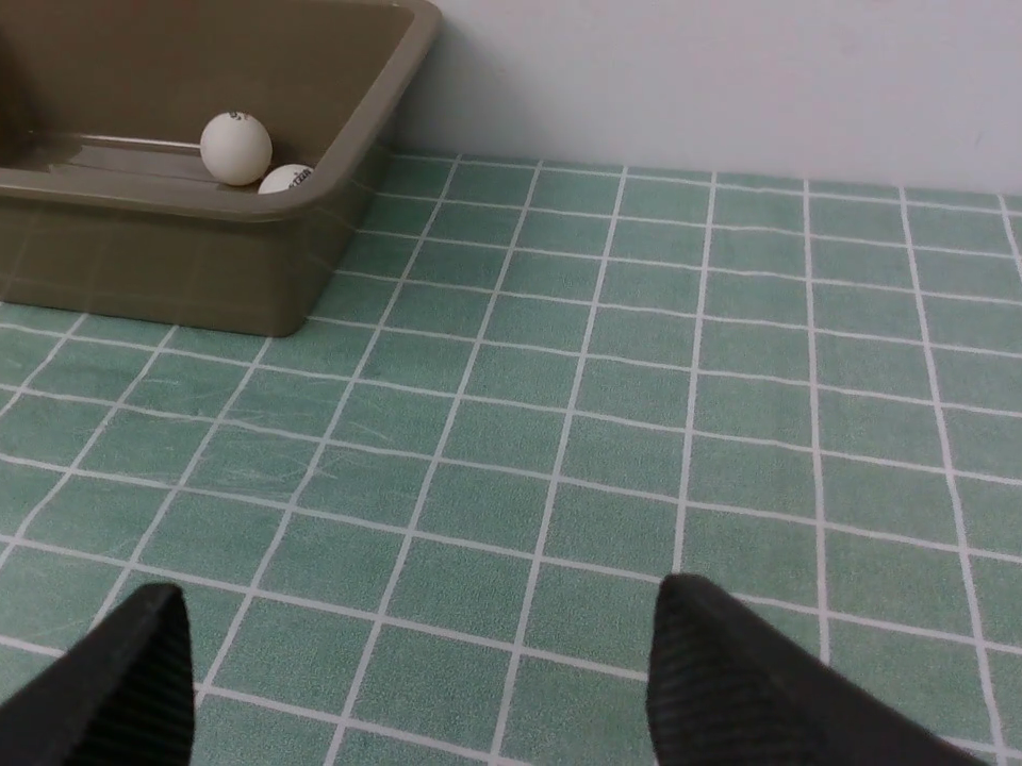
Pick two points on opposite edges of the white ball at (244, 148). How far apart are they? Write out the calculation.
Actual size ≈ 4.0 cm
Opposite edges: (200, 148), (272, 148)
Size in the image = 272 − 200 = 72 px
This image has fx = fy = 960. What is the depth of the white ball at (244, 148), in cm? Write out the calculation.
Depth = focal length × actual size ÷ size in the image = 960 × 4.0 ÷ 72 = 53.3 cm
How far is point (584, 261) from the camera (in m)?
0.49
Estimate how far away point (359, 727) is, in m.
0.30
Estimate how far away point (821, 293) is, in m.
0.46
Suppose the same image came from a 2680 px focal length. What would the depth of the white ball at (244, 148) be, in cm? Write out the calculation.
Depth = focal length × actual size ÷ size in the image = 2680 × 4.0 ÷ 72 = 148.9 cm
